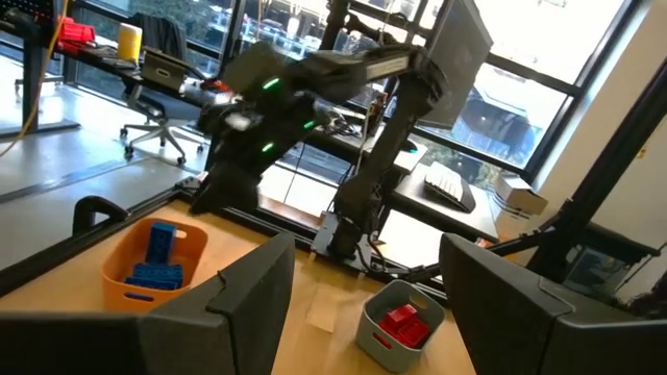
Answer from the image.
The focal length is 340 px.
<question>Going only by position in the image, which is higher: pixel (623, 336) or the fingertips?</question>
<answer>the fingertips</answer>
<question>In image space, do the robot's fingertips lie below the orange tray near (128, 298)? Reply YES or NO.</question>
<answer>NO</answer>
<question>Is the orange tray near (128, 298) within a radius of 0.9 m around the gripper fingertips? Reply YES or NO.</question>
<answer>YES</answer>
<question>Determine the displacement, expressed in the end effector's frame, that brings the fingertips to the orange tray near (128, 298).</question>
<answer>left by 0.260 m, down by 0.203 m and forward by 0.235 m</answer>
